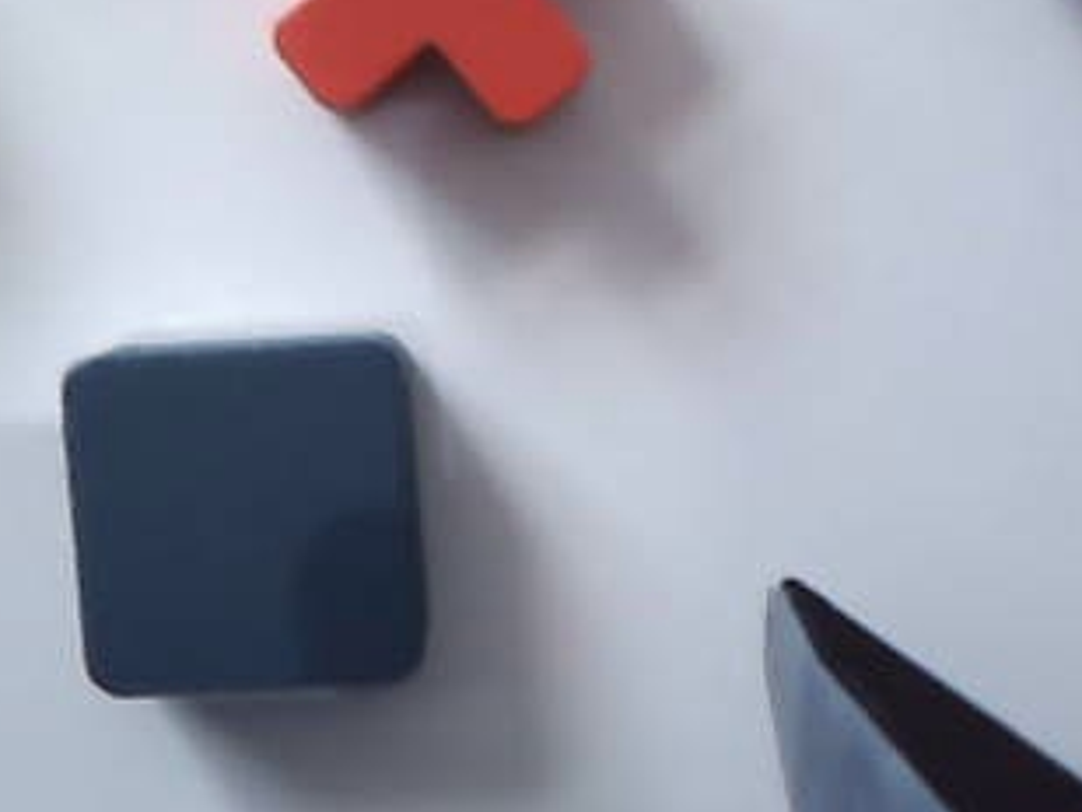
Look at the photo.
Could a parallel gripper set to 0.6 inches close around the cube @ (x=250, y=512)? no
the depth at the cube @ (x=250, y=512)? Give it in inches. 5.9 inches
